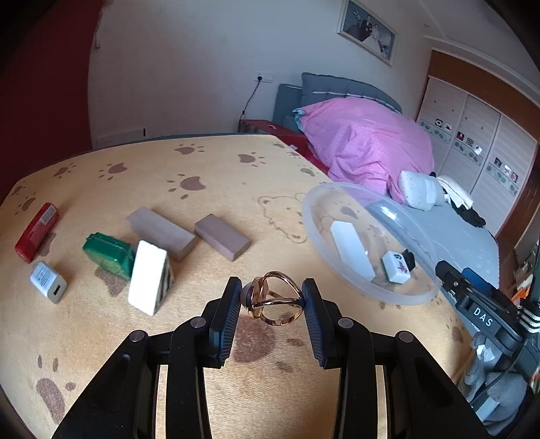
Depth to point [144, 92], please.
41.3 inches, roughly.
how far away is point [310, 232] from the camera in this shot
8.6 inches.
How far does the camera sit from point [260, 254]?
About 8.9 inches from the camera.
